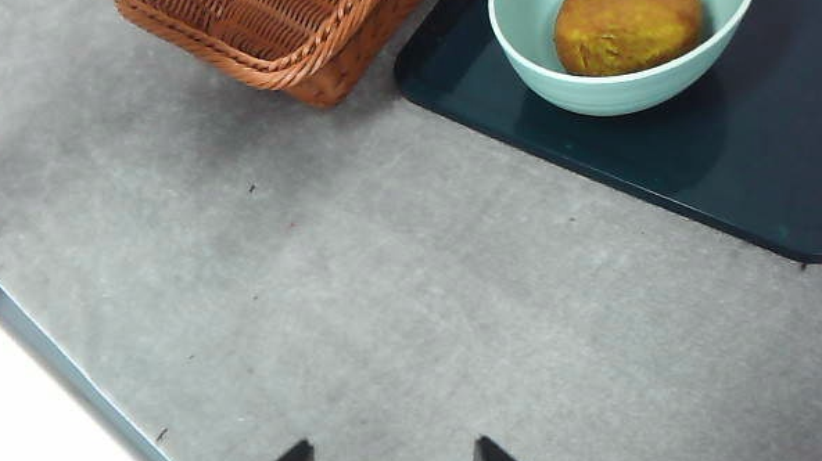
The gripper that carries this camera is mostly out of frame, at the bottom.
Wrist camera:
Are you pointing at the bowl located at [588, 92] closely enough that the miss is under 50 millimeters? No
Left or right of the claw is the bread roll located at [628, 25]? Right
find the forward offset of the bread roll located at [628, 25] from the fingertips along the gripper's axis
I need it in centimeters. ~22 centimeters
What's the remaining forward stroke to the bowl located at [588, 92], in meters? ~0.21 meters
